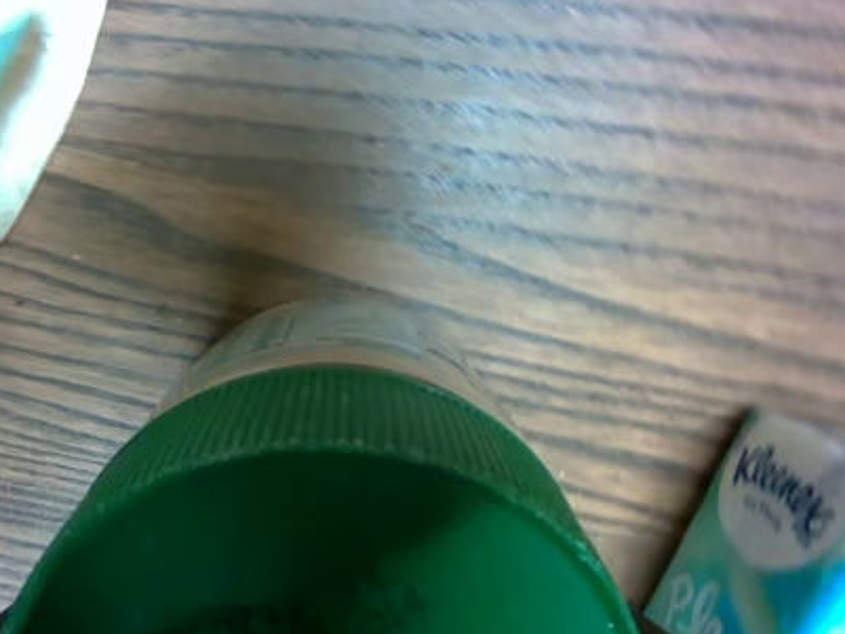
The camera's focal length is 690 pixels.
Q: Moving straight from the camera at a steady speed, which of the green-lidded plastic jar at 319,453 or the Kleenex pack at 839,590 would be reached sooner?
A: the green-lidded plastic jar
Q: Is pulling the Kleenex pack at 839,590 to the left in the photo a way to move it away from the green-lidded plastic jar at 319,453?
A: no
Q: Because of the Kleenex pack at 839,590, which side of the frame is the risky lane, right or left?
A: right
